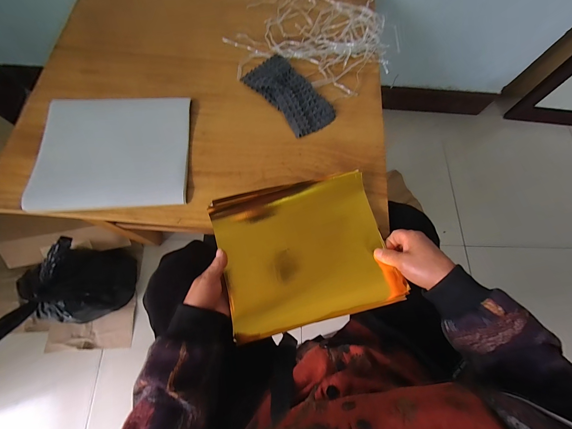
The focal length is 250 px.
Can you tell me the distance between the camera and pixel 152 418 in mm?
266

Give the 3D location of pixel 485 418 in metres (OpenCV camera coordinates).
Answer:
(0.149, 0.152, 0.188)

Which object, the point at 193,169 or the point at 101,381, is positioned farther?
the point at 101,381

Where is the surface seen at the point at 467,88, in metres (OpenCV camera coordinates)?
(0.699, -0.485, 0.970)

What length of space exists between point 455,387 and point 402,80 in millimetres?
1279

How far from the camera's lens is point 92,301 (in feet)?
2.24

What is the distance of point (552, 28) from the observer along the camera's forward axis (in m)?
0.73

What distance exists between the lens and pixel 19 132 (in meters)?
0.45

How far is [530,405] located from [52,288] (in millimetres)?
881

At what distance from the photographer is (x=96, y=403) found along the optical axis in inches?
27.70

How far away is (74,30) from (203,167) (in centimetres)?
42.4

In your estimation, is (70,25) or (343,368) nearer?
(343,368)

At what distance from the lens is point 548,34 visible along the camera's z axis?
29.54 inches

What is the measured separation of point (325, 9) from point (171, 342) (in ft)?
2.31

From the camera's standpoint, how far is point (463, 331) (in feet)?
0.94

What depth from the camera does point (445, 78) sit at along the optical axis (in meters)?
1.03

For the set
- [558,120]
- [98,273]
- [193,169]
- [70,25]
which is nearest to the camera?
[193,169]

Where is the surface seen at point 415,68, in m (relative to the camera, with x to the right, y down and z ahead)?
(0.563, -0.639, 1.097)

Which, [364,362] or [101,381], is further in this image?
[101,381]

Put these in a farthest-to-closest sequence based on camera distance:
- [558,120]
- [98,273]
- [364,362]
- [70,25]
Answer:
[558,120] → [98,273] → [70,25] → [364,362]

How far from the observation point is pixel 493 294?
0.29 m

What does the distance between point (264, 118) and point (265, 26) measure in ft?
0.79

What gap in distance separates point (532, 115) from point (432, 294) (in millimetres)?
1225
